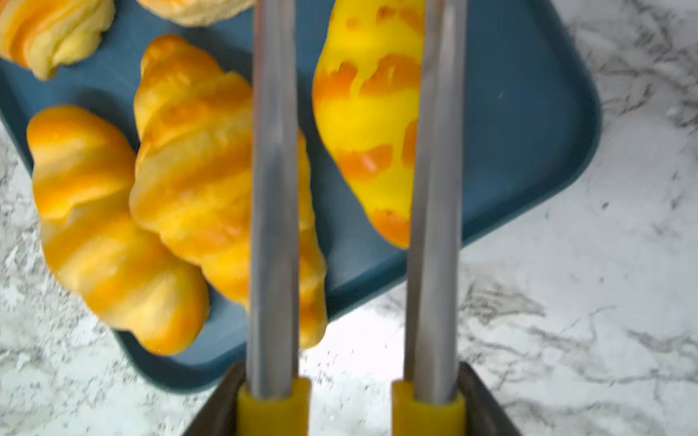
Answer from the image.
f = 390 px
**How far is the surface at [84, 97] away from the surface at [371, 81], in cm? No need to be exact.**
17

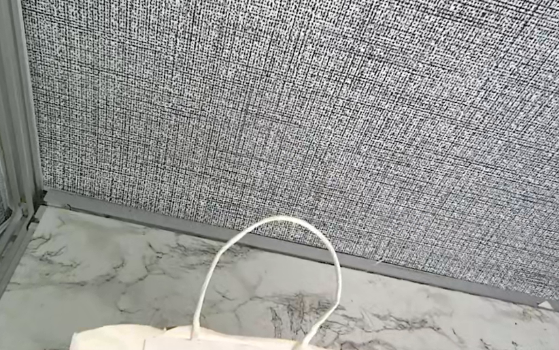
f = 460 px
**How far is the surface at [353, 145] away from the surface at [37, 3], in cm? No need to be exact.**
40

